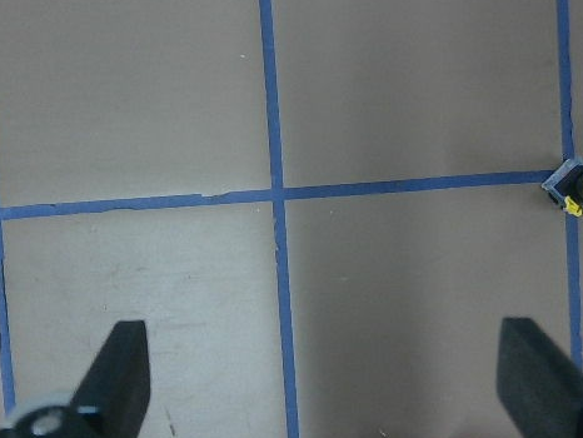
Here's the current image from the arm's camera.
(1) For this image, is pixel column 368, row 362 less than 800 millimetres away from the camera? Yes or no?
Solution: yes
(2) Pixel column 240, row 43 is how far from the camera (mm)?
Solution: 469
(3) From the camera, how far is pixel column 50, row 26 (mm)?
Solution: 467
